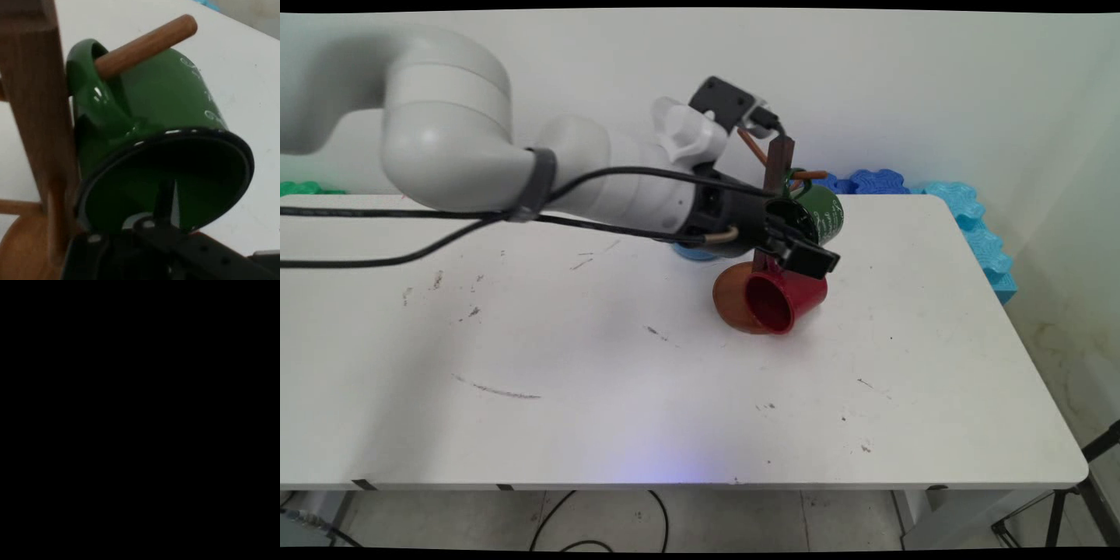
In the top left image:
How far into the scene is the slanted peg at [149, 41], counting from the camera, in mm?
~169 mm
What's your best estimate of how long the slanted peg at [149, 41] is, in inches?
~1.8 in
